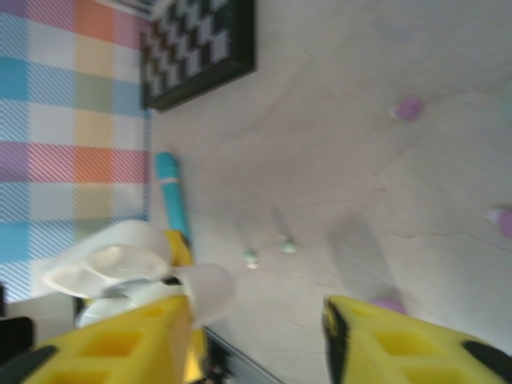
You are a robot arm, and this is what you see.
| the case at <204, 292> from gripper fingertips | 2 cm |
